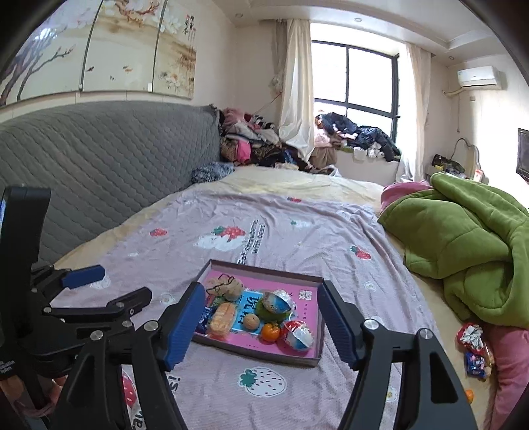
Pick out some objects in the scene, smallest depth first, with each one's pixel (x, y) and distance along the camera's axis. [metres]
1. packaged bread: [223, 320]; 0.366 m
2. shallow pink box: [303, 289]; 0.479 m
3. pink pillow: [392, 193]; 0.744 m
4. clothes pile: [246, 139]; 1.863 m
5. beige curtain: [296, 124]; 2.216 m
6. clothes pile: [365, 142]; 2.381 m

